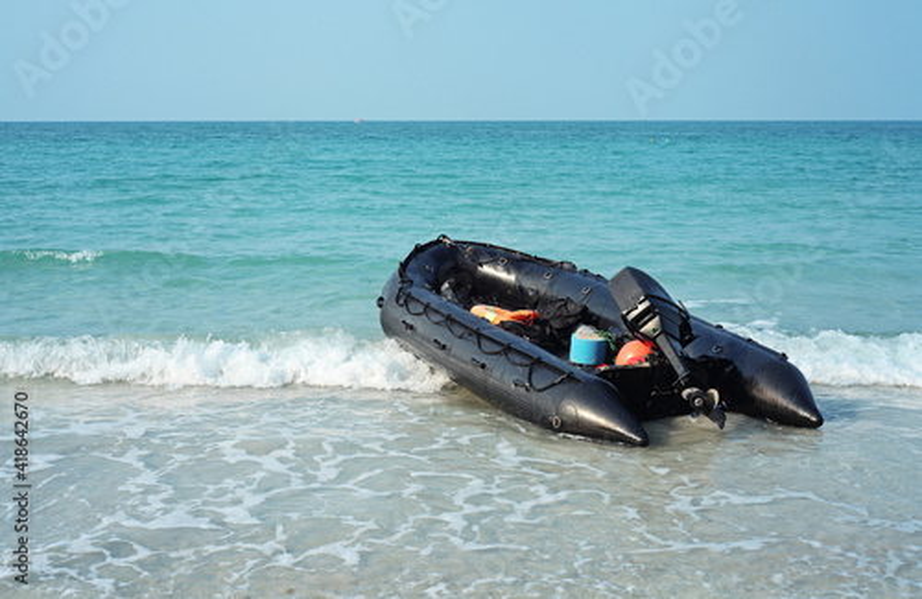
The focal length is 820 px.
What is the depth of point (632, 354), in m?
6.094
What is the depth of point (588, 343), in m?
6.211
